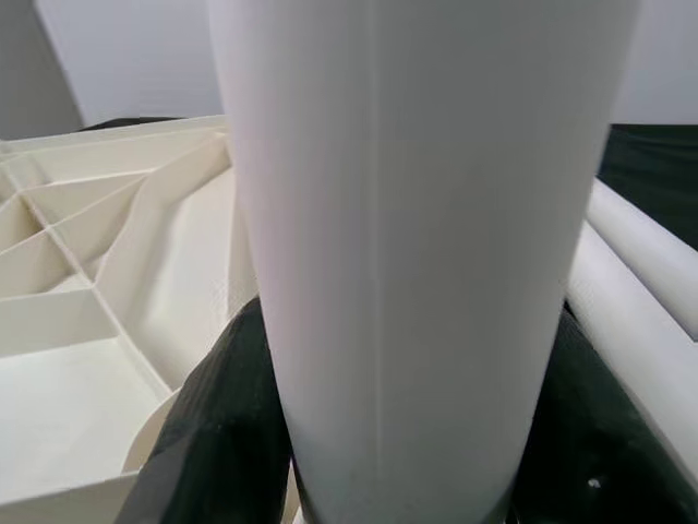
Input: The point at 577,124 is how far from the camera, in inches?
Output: Roughly 1.8 in.
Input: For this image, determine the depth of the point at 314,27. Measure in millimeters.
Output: Roughly 41 mm.
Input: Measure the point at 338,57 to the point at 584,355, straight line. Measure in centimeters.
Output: Roughly 5.1 cm.
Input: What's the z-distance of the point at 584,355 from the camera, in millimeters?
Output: Roughly 61 mm.
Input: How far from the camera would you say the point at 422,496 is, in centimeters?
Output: Roughly 5.7 cm.
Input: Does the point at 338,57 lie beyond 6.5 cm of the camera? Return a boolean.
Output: False
